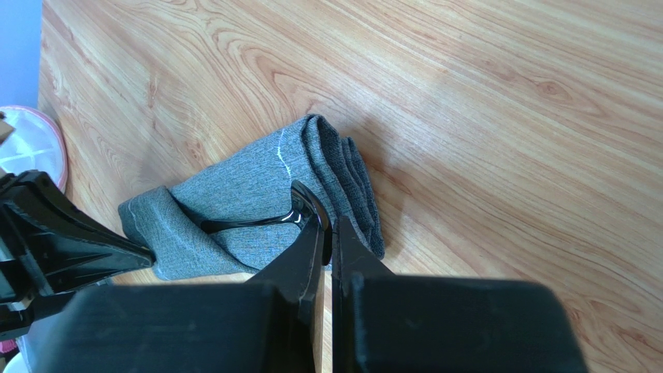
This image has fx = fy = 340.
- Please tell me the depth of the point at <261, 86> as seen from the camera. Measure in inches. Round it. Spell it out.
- Ten inches.
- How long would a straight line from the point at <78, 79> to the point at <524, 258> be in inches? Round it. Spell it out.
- Twenty-one inches.
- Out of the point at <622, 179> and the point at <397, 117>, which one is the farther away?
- The point at <397, 117>.
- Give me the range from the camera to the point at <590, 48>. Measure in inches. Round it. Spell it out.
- Five inches.
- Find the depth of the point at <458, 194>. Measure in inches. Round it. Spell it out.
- Seven inches.
